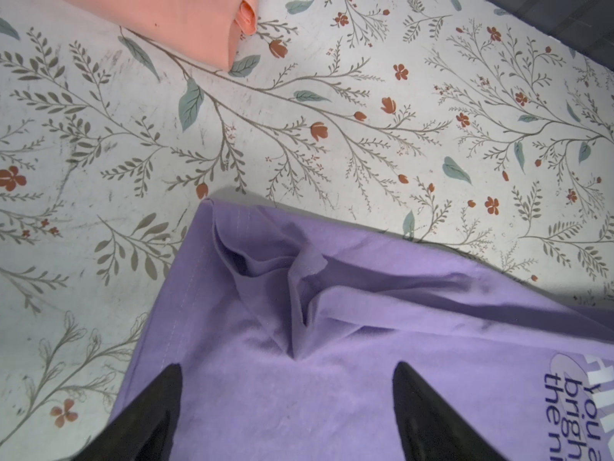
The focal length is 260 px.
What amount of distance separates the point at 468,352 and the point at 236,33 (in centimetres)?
28.7

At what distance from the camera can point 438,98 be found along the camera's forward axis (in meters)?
0.26

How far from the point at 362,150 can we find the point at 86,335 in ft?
0.72

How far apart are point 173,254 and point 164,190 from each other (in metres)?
0.04

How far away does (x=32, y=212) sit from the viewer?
13.8cm

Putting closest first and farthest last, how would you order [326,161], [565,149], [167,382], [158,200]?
[167,382] < [158,200] < [326,161] < [565,149]

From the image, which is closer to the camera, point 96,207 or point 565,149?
point 96,207

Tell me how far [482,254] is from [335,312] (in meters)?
0.15

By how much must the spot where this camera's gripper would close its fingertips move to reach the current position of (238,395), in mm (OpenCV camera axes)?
(-33, 42, 59)

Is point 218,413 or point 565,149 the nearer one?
point 218,413

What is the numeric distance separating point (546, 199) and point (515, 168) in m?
0.04

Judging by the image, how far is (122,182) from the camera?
0.16m

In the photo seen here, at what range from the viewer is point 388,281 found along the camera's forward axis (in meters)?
0.19

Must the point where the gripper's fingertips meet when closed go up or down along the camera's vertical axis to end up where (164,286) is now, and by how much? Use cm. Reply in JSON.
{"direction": "up", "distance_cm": 1.9}

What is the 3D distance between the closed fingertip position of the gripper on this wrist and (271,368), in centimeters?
7.6

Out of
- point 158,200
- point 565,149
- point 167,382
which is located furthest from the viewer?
point 565,149

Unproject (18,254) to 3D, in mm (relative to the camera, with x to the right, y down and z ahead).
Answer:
(-162, 13, 132)

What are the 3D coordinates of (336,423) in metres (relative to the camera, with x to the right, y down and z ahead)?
(0.018, 0.116, 0.167)

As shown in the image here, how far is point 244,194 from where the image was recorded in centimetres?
17.9

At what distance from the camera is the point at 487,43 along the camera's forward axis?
0.30 meters

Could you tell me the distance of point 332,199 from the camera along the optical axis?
20.1 centimetres

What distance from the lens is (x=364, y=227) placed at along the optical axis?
20.6cm

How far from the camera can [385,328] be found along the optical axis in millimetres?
192

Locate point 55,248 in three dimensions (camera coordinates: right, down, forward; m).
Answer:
(-0.146, 0.010, 0.138)

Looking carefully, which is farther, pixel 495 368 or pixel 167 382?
pixel 495 368

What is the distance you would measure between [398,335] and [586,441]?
181 mm

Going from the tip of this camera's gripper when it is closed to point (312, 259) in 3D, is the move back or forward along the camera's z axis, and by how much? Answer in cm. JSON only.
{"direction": "forward", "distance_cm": 7.3}
